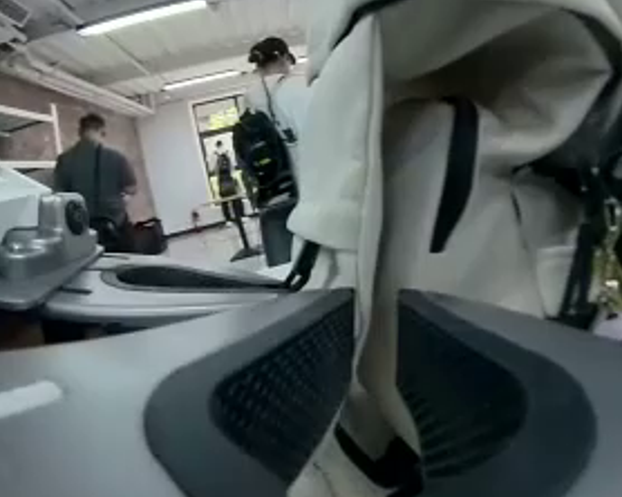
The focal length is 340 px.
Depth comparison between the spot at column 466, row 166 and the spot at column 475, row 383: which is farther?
The spot at column 466, row 166

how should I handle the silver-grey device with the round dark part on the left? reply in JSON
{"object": "silver-grey device with round dark part", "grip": "hold by the solid housing", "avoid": "touching or scratching the round dark part", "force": "gentle"}

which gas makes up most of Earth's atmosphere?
nitrogen

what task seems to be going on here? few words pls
gripping a beige fabric item

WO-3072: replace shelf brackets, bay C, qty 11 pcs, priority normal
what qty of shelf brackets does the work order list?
The work order lists 11 pcs of shelf brackets.

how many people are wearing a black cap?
just one

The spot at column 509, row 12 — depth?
0.080 meters

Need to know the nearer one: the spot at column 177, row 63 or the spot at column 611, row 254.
The spot at column 611, row 254

